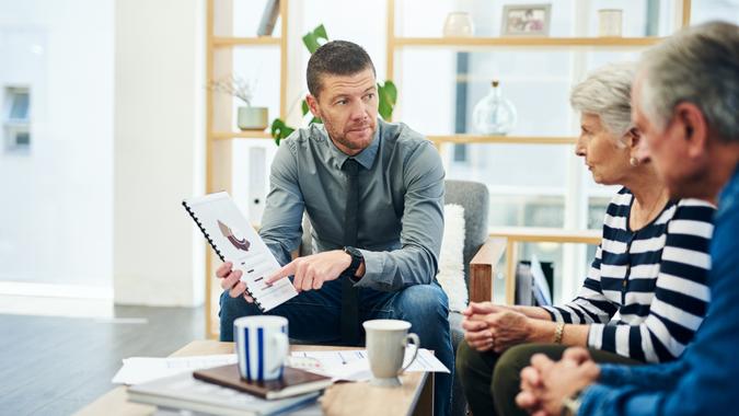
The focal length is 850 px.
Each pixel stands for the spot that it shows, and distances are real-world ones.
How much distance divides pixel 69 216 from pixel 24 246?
355mm

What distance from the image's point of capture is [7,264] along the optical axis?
5160 mm

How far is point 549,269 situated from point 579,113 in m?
1.84

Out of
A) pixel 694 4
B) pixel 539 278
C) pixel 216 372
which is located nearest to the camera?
pixel 216 372

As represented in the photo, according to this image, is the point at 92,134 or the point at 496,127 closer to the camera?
the point at 496,127

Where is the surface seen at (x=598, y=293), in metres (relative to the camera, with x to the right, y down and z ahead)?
(0.51, 0.19, 1.89)

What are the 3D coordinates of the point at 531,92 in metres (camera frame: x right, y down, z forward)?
(0.95, -0.68, 4.98)

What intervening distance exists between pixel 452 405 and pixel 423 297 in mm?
388

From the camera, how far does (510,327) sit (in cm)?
174

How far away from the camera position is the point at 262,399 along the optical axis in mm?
1364

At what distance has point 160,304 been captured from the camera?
14.9ft

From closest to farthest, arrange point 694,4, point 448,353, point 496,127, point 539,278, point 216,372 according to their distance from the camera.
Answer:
point 216,372
point 448,353
point 539,278
point 496,127
point 694,4

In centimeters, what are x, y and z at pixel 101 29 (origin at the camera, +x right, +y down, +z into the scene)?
(-155, -104, 493)

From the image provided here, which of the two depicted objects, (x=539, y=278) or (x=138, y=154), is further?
(x=138, y=154)

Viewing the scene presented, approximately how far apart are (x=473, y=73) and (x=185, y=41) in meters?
1.70

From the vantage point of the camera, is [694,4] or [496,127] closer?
[496,127]

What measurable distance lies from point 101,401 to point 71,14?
3956 millimetres

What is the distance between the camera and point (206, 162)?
13.1 ft

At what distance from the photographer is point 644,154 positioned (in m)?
1.62

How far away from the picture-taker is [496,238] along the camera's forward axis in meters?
3.00

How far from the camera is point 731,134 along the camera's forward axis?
1.08 metres

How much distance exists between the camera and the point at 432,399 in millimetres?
1914

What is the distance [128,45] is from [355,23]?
1.19 m
